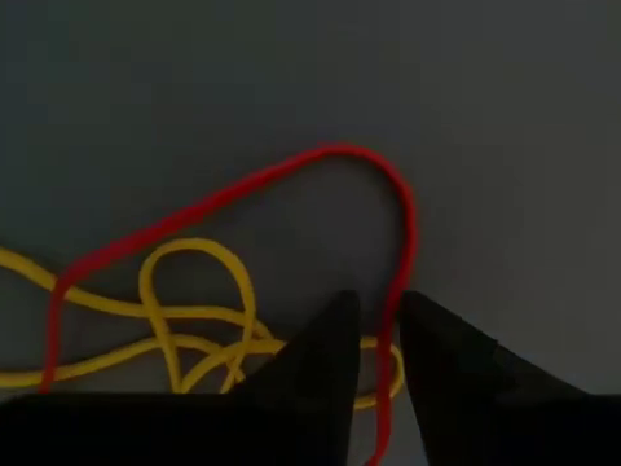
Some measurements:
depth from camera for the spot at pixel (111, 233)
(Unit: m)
Maybe 0.088m.

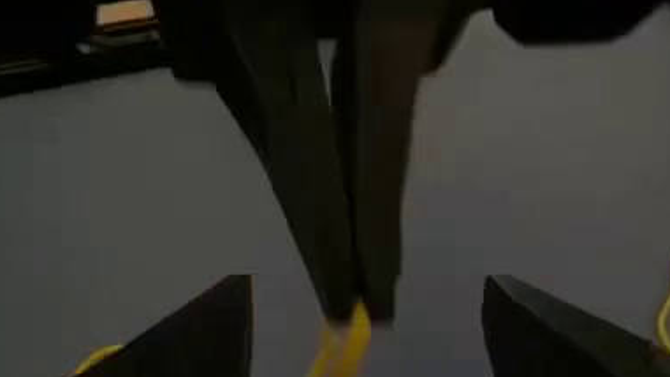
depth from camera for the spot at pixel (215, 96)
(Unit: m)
Maybe 0.429m.

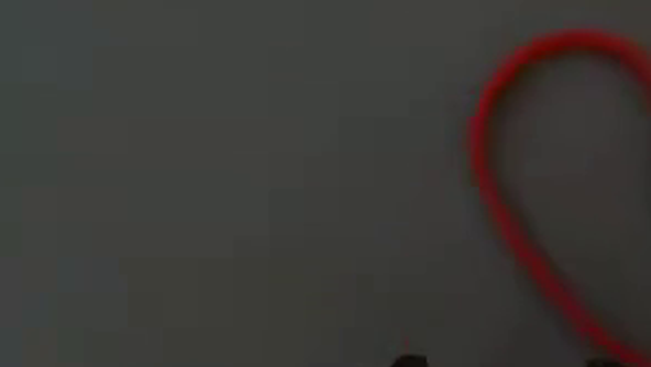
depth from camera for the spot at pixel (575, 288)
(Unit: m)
Maybe 0.108m.

